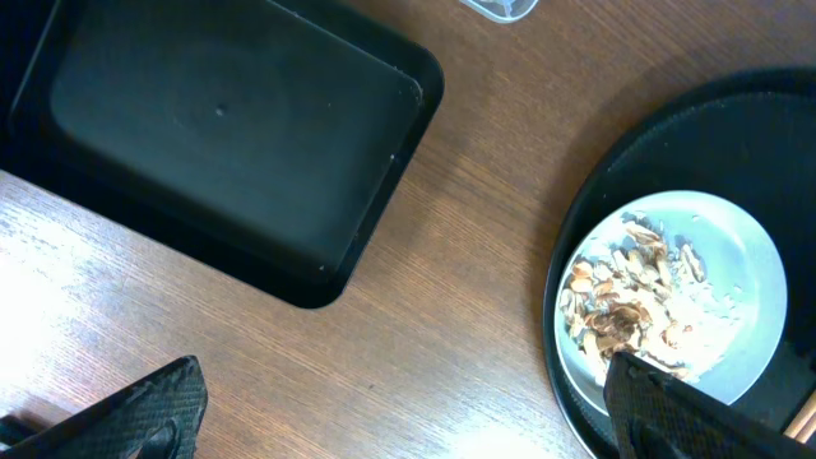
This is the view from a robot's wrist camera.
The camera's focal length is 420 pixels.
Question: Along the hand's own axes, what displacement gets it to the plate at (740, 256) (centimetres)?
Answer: 26.4 cm to the right, 9.0 cm down, 21.5 cm forward

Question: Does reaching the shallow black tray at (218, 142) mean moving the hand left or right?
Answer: left

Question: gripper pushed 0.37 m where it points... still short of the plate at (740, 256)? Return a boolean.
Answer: false

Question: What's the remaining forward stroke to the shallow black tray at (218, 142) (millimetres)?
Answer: 221 mm

